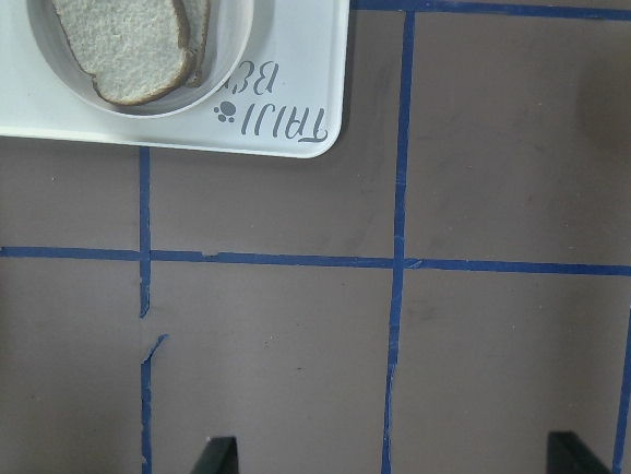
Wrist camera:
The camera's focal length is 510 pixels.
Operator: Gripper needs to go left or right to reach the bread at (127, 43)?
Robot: Left
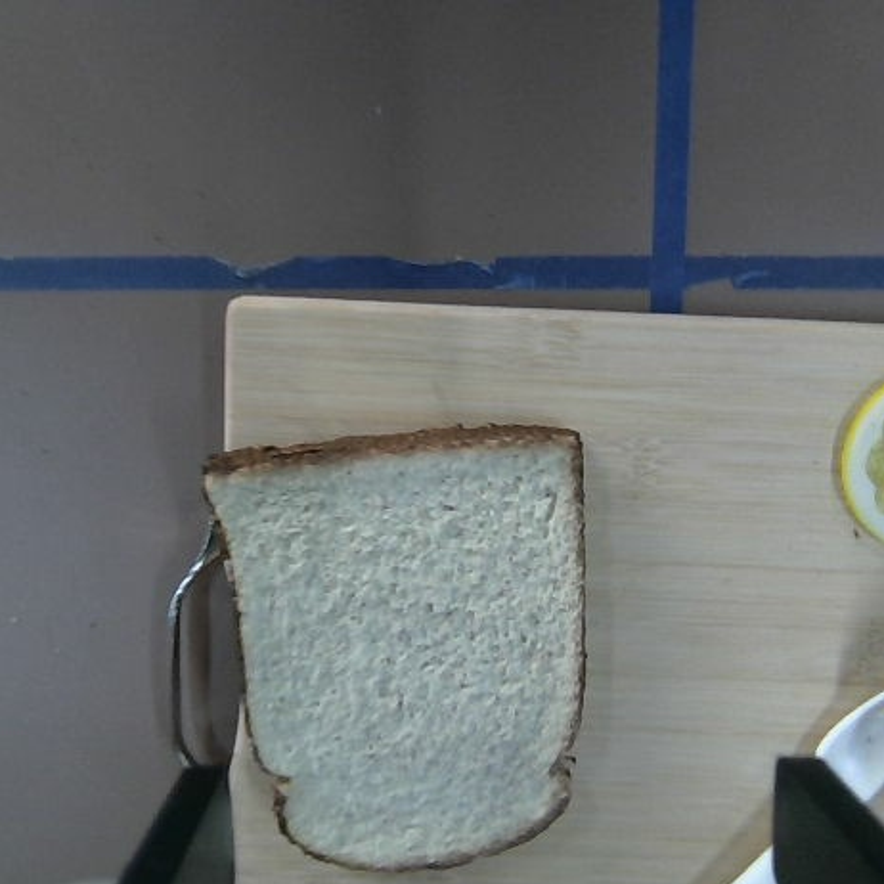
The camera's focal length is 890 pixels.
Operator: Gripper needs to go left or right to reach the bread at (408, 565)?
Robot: Left
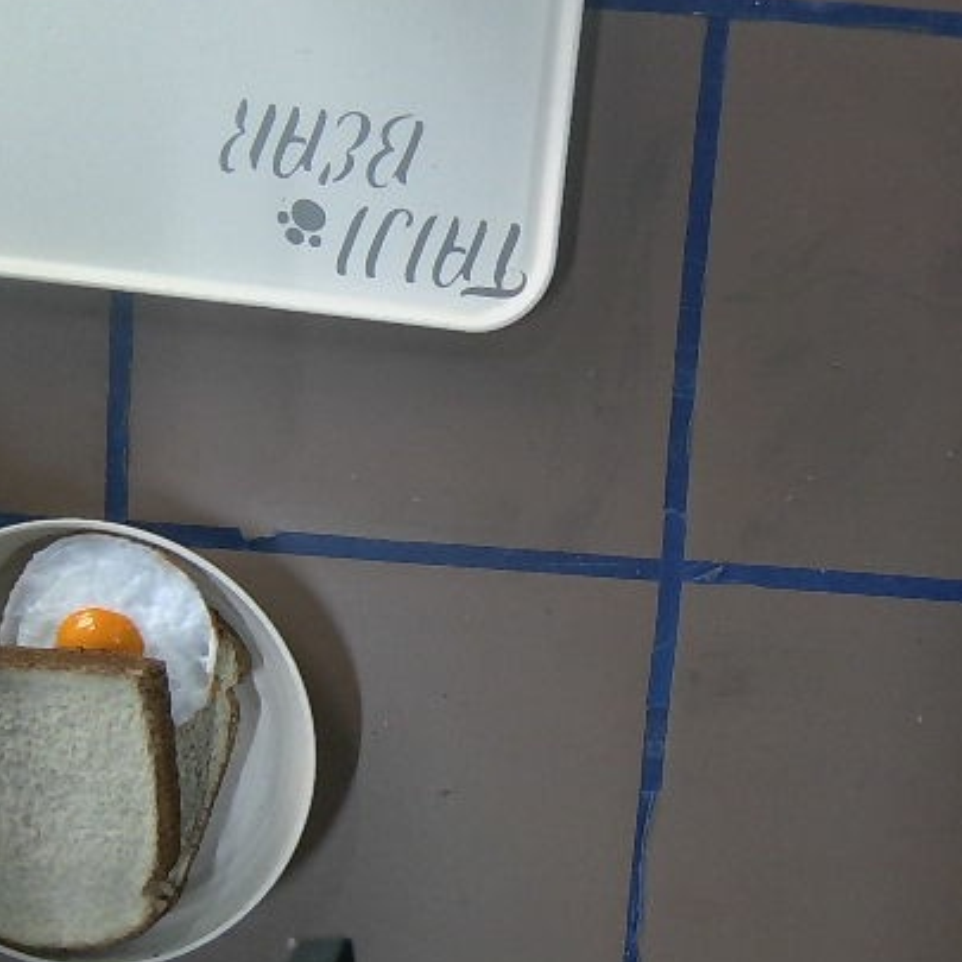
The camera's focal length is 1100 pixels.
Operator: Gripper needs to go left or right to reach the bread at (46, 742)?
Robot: Left
